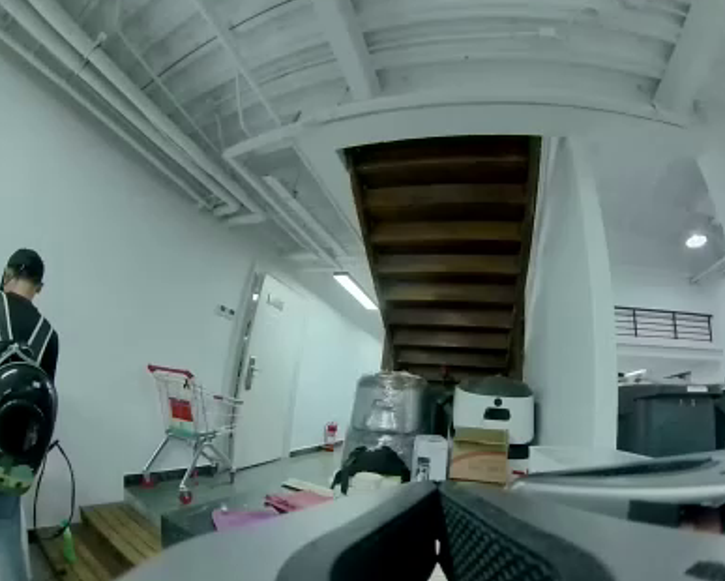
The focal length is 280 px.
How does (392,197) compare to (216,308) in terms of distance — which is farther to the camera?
(216,308)

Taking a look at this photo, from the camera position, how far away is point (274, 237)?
10.552 ft

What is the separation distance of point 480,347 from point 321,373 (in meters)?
2.43

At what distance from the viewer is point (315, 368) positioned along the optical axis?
155.03 inches

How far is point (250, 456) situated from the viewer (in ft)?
8.59

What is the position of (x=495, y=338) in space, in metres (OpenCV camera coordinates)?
(1.254, 0.434, 2.457)

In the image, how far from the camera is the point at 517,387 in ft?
4.91

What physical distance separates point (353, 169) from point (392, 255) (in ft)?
2.49

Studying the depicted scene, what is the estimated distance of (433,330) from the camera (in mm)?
2711

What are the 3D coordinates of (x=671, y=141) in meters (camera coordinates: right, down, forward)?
(1.624, -0.973, 0.949)

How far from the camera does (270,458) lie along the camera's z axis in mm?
2889

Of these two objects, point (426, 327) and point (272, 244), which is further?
point (272, 244)

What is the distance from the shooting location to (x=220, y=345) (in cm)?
256.8

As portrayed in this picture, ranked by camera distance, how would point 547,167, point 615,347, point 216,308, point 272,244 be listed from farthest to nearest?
point 272,244, point 216,308, point 547,167, point 615,347

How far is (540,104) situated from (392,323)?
81.98 inches

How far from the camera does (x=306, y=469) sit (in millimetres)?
2794

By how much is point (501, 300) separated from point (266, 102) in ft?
7.00

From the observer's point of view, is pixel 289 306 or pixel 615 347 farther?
pixel 289 306

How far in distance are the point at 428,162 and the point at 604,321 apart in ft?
4.73

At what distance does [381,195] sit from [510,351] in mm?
1812

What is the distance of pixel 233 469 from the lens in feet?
7.00

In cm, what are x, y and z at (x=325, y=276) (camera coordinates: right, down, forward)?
(-54.5, -20.7, 424.9)

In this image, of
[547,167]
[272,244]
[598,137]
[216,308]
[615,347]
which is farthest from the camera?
[272,244]
